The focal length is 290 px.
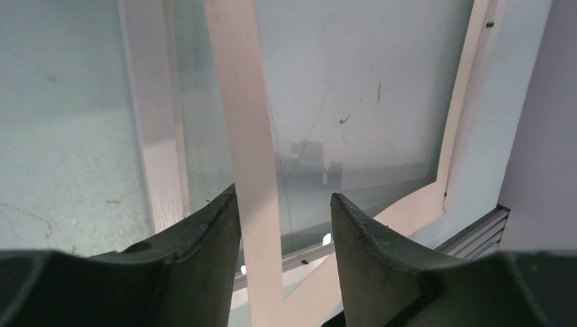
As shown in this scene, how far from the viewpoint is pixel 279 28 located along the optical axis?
0.201 meters

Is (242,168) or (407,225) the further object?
(407,225)

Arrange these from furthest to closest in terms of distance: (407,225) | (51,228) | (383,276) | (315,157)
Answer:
(407,225)
(315,157)
(51,228)
(383,276)

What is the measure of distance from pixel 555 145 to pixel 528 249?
0.218 metres

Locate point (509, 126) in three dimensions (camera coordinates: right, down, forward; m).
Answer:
(0.335, -0.059, 0.443)

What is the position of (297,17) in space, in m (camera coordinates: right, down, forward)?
(0.005, -0.104, 0.205)

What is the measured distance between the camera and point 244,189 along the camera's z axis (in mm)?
142

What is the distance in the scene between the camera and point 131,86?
0.542 ft

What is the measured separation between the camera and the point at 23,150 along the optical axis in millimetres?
150

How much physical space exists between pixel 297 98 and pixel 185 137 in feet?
0.294

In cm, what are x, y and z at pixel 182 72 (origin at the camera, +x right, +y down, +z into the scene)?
(-6.5, -5.6, 17.6)

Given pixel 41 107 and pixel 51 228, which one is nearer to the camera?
pixel 41 107

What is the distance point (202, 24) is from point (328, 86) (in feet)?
0.355

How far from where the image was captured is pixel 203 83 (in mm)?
185

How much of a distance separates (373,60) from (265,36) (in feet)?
0.350

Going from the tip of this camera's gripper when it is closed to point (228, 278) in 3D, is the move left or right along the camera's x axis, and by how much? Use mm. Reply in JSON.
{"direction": "left", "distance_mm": 21}

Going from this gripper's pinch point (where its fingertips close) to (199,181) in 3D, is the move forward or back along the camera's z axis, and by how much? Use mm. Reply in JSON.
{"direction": "forward", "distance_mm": 57}

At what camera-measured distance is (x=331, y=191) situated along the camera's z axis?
0.282m

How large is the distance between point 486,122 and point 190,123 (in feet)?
1.301

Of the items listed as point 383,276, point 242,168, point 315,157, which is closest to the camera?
point 383,276

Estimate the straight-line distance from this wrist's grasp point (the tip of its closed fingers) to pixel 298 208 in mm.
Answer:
118

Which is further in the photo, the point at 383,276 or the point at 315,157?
the point at 315,157

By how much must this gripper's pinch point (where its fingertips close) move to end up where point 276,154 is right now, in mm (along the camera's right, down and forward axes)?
(-9, -26, 86)

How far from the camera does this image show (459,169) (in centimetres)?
35.7

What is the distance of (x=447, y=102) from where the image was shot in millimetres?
332

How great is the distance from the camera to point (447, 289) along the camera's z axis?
0.045m

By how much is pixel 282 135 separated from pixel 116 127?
4.47 inches
